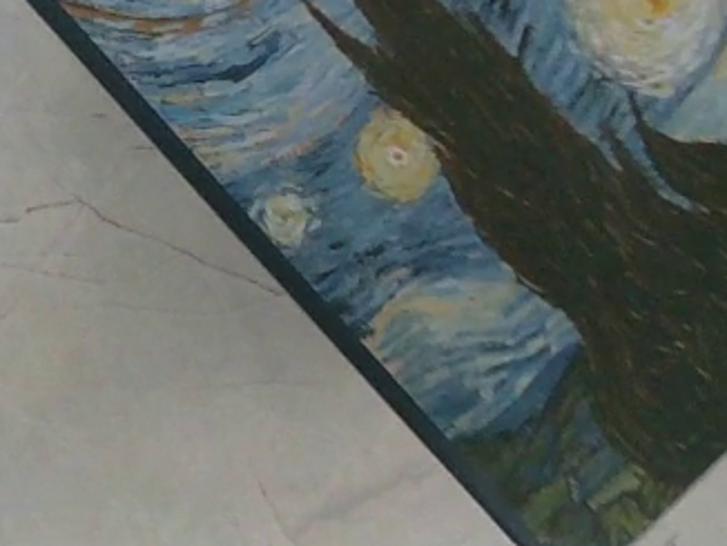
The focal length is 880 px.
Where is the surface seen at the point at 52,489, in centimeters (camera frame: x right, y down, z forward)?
(-6.4, 4.5, 18.0)

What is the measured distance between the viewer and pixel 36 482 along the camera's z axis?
17.9cm

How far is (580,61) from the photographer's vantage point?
11.4 centimetres

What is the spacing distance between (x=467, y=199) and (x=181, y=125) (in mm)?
37

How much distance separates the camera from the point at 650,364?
12.3 cm

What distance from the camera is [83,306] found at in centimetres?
17.6

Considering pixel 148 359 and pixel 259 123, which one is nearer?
pixel 259 123

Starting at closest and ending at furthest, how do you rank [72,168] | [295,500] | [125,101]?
[125,101], [72,168], [295,500]

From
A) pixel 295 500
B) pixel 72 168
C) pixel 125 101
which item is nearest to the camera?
pixel 125 101

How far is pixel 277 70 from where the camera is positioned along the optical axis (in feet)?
0.34

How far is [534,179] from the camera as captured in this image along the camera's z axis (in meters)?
0.12

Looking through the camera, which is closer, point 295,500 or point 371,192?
point 371,192

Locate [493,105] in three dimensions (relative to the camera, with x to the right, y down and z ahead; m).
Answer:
(0.017, -0.021, 0.112)

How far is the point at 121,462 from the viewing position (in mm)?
182

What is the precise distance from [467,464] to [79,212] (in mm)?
96

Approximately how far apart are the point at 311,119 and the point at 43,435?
0.348 ft

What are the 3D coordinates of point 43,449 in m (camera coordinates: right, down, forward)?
(-0.066, 0.036, 0.178)

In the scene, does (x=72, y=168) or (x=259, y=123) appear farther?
(x=72, y=168)

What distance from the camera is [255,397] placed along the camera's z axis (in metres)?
0.19

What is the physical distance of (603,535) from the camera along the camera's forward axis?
0.414ft

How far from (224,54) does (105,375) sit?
0.10 m

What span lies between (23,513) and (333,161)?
0.12m

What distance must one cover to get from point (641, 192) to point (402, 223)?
34 mm
